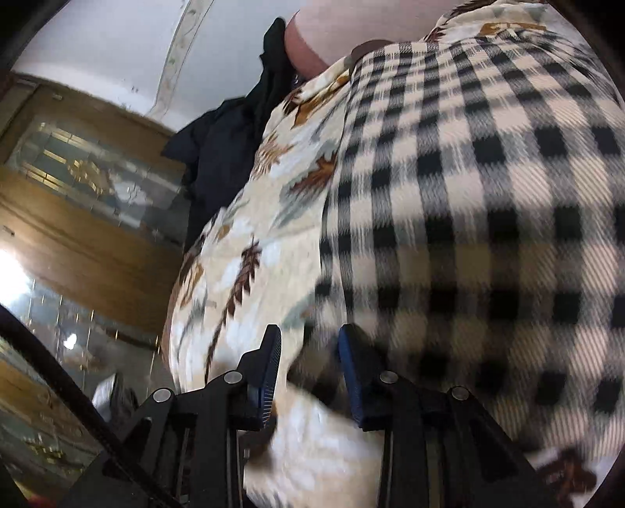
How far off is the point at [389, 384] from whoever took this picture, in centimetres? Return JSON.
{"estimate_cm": 7.1}
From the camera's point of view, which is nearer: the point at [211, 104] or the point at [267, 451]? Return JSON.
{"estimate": "point at [267, 451]"}
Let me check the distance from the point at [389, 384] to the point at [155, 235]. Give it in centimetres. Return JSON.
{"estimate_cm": 124.9}
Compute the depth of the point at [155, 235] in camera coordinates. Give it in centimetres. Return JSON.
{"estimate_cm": 102.0}
